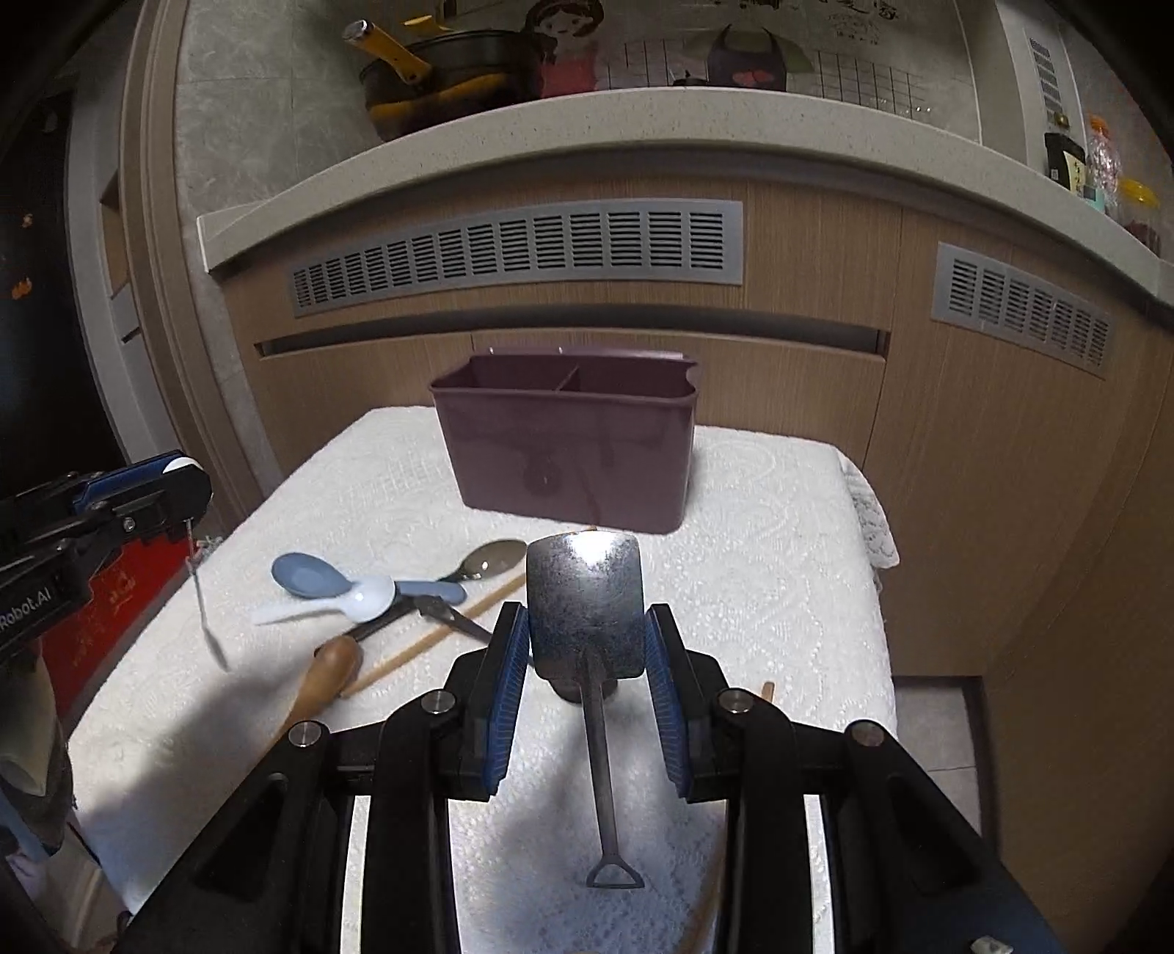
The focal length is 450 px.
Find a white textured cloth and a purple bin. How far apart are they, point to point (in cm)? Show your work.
White textured cloth: at (764, 574), depth ≈ 27.7 cm
Purple bin: at (585, 435), depth ≈ 28.6 cm
Difference in the image plane ≈ 14.8 cm
Depth difference = 28.6 - 27.7 = 0.9 cm
Distance = √(difference in the image plane² + depth difference²) = √(14.8² + 0.9²) = 14.8 cm
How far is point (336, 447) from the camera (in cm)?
46.6
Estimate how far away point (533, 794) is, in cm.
17.5
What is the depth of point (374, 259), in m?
0.439
